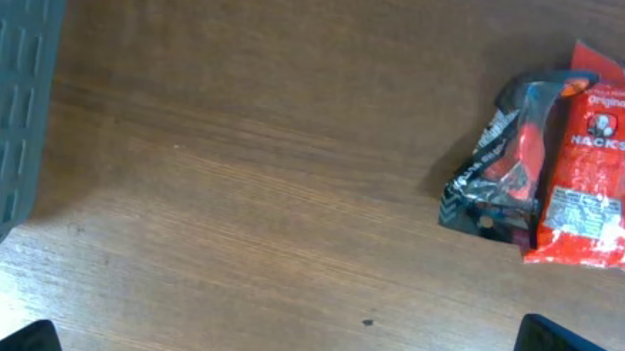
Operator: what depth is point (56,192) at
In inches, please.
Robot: 14.4
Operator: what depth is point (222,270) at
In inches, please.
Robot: 14.6
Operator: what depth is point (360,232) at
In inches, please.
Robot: 14.4
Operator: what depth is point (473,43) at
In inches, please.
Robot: 14.0
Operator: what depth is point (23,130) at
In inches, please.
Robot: 12.7
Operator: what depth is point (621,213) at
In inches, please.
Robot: 12.9
